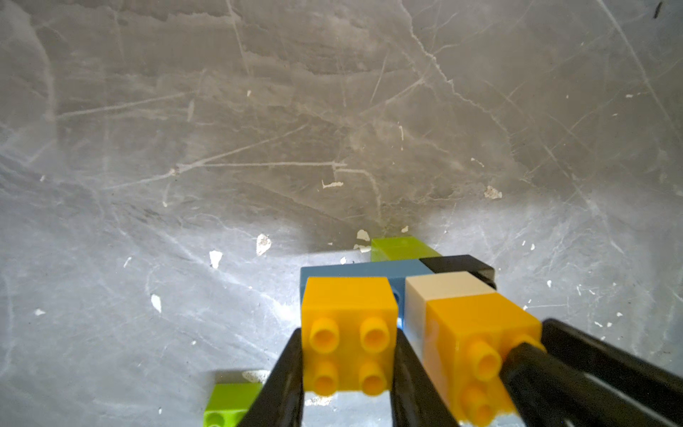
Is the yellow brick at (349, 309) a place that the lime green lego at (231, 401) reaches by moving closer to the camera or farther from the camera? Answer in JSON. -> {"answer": "closer"}
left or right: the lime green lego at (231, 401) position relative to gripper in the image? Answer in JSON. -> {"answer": "left"}
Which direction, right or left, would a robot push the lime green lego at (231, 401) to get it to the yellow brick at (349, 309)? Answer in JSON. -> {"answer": "right"}
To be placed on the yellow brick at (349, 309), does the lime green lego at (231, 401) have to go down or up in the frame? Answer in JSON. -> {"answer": "up"}
